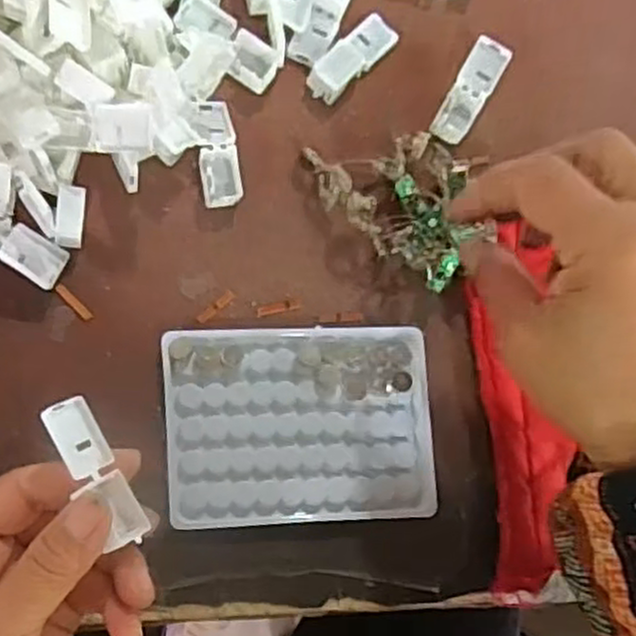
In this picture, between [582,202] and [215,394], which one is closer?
[582,202]

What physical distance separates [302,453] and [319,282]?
0.284 feet

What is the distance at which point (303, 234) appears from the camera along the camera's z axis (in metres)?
0.39

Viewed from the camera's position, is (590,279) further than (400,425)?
No

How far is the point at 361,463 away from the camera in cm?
36.5

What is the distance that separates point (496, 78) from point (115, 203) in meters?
0.21

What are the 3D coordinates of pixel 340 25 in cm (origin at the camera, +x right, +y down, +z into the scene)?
(0.8, -14.6, 43.2)

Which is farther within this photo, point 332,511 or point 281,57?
point 281,57

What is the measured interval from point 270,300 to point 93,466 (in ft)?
0.49

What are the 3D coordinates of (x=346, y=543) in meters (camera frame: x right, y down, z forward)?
(0.014, 0.110, 0.353)

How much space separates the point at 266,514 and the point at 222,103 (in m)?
0.21

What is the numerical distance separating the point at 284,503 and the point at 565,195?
172 mm

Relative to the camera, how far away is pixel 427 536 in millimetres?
365

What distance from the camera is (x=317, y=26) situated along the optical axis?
427mm

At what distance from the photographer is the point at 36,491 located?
10.14 inches

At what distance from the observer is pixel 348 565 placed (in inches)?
13.77

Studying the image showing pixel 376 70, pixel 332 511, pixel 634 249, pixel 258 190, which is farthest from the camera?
pixel 376 70

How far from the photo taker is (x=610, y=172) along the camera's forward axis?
0.30 meters

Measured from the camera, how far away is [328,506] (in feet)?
1.16

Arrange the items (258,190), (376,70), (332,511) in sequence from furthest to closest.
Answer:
(376,70) > (258,190) > (332,511)

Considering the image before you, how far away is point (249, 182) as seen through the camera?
39.3cm

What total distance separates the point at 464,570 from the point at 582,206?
17.9 cm

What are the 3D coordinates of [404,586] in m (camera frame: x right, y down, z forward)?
(0.043, 0.132, 0.356)
